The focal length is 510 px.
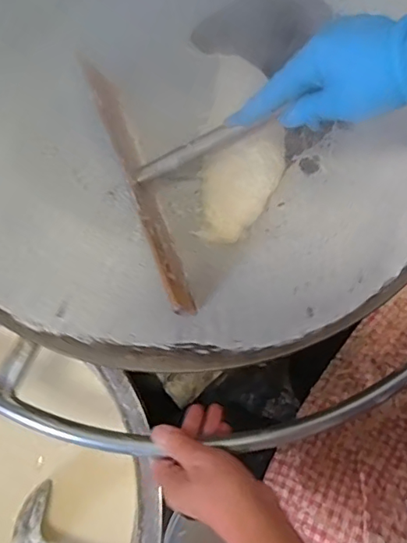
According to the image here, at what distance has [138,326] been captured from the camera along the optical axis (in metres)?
0.441

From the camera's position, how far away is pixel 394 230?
0.438 m

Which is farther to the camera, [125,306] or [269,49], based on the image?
[269,49]

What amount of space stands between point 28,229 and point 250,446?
0.899 feet

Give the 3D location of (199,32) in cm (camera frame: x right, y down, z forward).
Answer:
(-0.1, -23.7, 49.9)

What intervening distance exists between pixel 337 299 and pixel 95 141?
0.262 m

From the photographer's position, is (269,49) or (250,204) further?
(269,49)

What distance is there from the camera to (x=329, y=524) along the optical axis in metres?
0.453

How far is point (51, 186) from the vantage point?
479 millimetres

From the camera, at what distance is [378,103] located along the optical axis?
34.6 centimetres

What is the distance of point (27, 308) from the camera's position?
451 millimetres

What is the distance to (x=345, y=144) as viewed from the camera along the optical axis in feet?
1.507

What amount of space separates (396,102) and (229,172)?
159 millimetres

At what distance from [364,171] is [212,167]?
13.9 cm

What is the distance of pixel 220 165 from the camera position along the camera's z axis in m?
0.455

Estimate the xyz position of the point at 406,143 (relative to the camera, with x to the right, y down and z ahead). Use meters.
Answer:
(0.189, -0.119, 0.453)

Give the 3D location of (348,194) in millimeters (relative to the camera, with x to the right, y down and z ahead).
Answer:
(133, -70, 449)

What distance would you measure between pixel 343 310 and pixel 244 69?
24.8 centimetres

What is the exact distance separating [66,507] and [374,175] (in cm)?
57.8

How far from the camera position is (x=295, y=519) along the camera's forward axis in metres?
0.461
